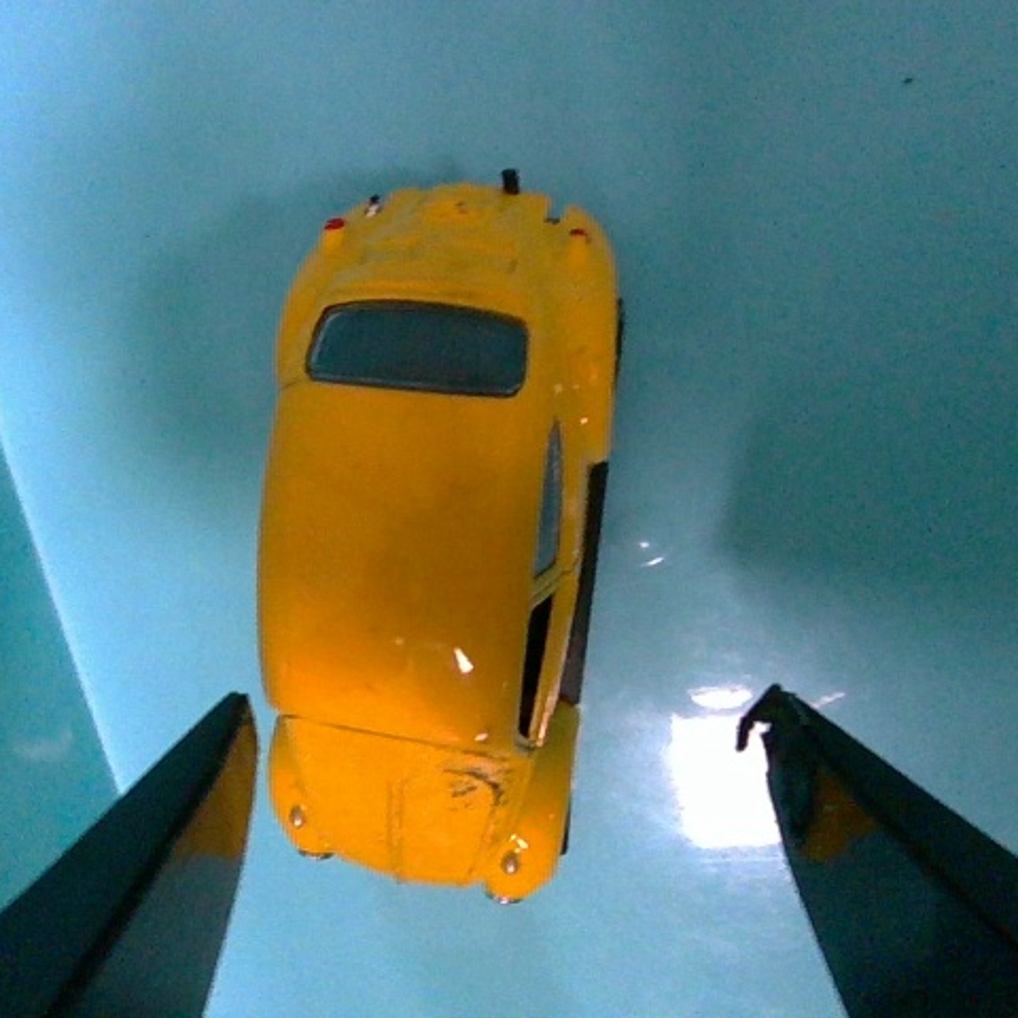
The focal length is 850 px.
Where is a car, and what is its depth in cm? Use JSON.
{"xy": [433, 488], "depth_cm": 9.2}
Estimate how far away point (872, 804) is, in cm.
8.0
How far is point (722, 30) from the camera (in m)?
0.111
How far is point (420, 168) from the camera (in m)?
0.125
